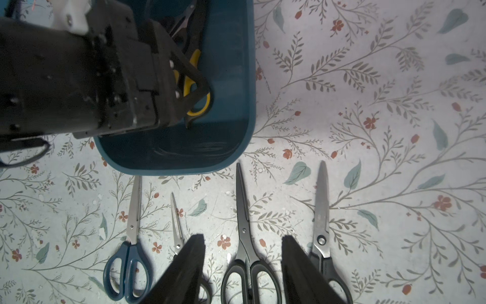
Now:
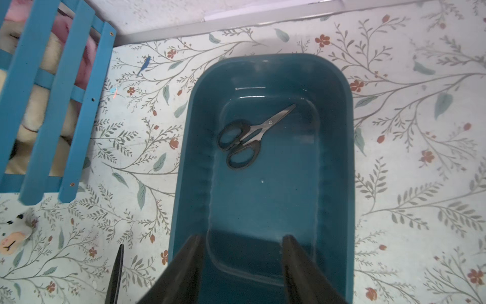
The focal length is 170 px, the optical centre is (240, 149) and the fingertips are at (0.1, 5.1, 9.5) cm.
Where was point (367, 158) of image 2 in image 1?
[286, 35]
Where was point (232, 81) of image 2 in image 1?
out of view
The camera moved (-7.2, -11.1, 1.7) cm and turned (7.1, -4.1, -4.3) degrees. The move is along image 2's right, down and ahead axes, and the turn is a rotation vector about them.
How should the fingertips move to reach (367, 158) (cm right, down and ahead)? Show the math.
Match in image 1: (286, 35)
Lens distortion: small, but non-square pixels can throw off triangulation
Depth ≈ 20.4 cm
Right of the camera = (x - centre x) · depth / focal length = (367 - 240) · 20.4 / 170 = 15.2 cm
Down from the camera = (y - centre y) · depth / focal length = (158 - 149) · 20.4 / 170 = 1.1 cm
From the fingertips = (right, down, depth) - fingertips = (15.2, 1.1, 20.4) - (0.1, 5.1, 9.5) = (15.1, -4.0, 10.9) cm
Would the fingertips close on that exact spot? no
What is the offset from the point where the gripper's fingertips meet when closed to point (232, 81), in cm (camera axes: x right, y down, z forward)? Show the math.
Match in image 1: out of view, so can't triangulate
Depth ≈ 22.5 cm
Right of the camera ≈ -1.0 cm
Down from the camera ≈ -8.5 cm
From the fingertips = (right, down, depth) - fingertips = (-1.0, -8.5, 22.5) - (0.1, 5.1, 9.5) = (-1.1, -13.6, 13.0) cm
Would the fingertips close on that exact spot? no
